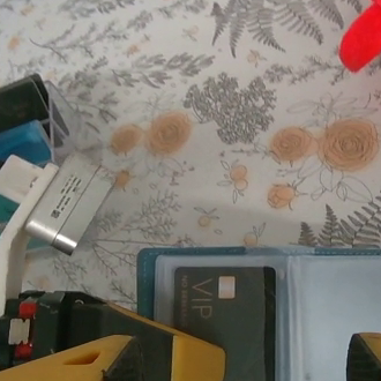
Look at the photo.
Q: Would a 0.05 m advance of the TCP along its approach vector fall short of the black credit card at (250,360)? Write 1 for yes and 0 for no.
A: 1
